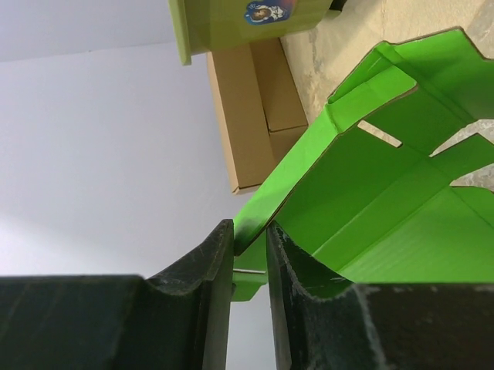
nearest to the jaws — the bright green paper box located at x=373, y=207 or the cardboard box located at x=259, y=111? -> the bright green paper box
